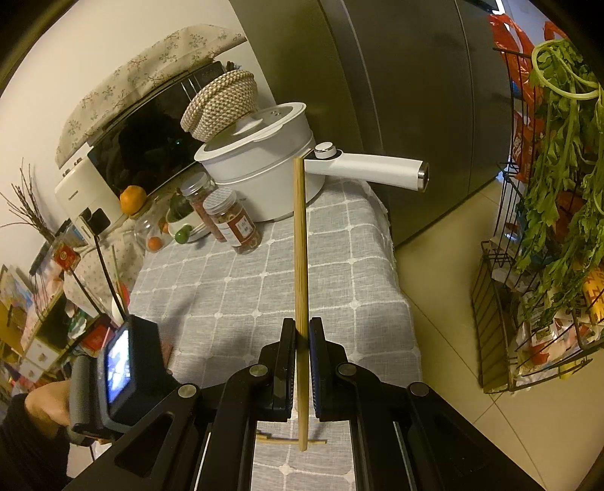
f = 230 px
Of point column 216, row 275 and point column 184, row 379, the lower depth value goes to point column 184, row 379.
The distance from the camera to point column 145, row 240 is 54.3 cm.
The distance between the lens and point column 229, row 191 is 34.9 cm.
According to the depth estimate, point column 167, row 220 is 47.6 cm from the camera.
